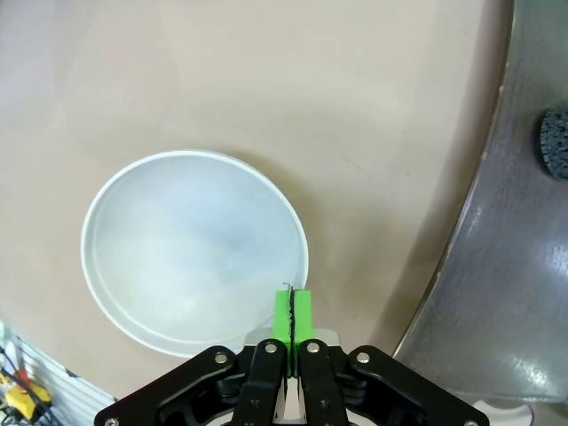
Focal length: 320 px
Estimate the camera's range to the pale grey-blue bowl @ (190,248). Answer in centimeters.
=> Approximately 17.9 cm.
Tell me how far into the scene point (500,139) sits, measured from the camera. Answer in centimeters.
=> Depth: 16.3 cm.
So how far away from us is point (264,251) in this picture (centimeters)?
=> Approximately 17.6 cm.
I'd like to know the distance between point (500,139) and the pale grey-blue bowl @ (190,248). Answer in centimeters.
=> About 19.7 cm.
Work out how far point (370,63) is from the camera's viewpoint. Answer in centimeters.
=> The depth is 16.5 cm.
